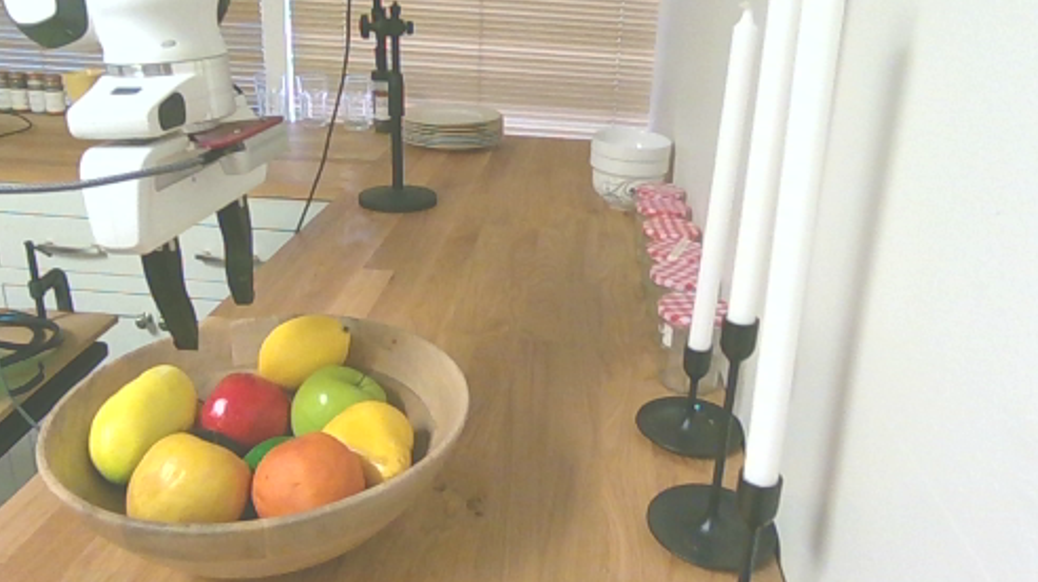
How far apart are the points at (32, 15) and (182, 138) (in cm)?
14.4
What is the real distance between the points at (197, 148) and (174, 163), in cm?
3.3
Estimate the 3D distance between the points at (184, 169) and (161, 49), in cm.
9.1
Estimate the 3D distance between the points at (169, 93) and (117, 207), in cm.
8.7
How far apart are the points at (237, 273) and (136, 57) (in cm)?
21.3
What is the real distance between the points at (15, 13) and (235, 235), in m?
0.232
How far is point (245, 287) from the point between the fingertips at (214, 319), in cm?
4.3
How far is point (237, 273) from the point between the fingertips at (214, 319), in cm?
4.8
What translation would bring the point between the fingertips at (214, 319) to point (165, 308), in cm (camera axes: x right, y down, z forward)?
-1.5, -1.4, -5.9
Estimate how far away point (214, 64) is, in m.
0.611
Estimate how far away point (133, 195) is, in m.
0.559
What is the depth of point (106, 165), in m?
0.559
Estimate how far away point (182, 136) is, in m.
0.598
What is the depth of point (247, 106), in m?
0.710
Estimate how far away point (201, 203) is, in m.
0.642
